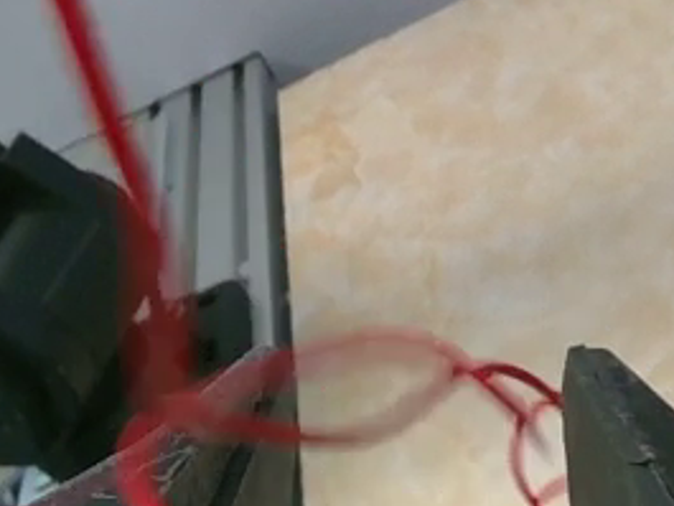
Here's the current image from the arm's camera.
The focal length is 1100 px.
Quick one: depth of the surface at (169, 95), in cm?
Looks like 70.5 centimetres.
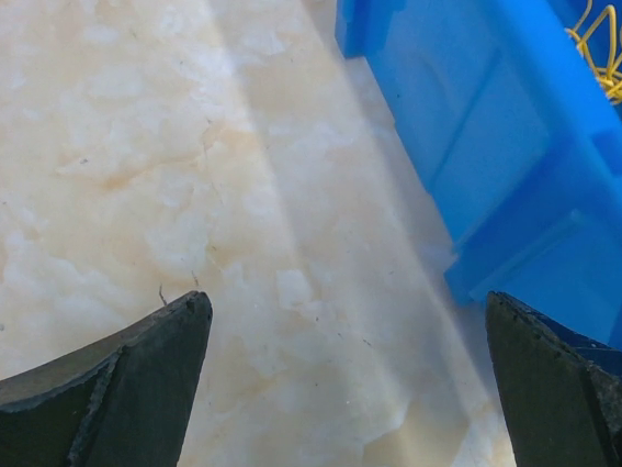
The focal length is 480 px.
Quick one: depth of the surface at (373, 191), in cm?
Looks like 21.8 centimetres.
